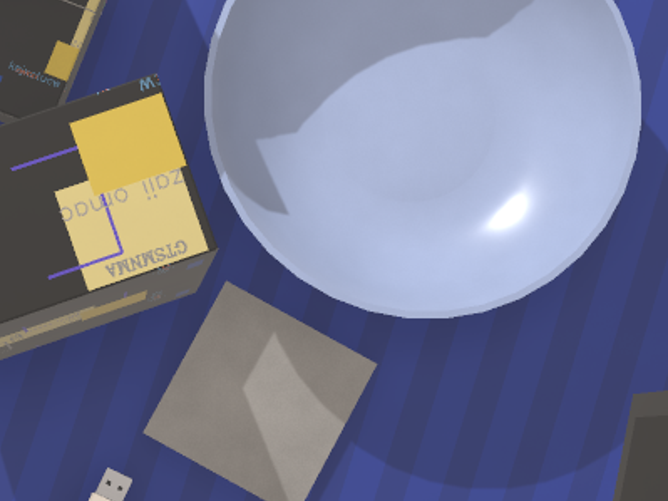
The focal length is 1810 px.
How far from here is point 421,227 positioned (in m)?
0.795

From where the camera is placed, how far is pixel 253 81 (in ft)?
2.560

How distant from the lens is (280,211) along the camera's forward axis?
772 mm

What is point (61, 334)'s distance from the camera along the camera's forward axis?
0.747 meters

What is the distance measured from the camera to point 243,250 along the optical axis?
789mm

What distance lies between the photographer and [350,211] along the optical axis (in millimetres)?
792

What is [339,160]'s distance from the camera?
79.5cm

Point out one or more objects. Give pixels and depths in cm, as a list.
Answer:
- tile (260, 399): 77.9 cm

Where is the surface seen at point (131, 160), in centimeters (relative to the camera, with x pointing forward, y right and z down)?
(61.3, -6.9, -3.1)

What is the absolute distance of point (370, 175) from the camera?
2.610 feet
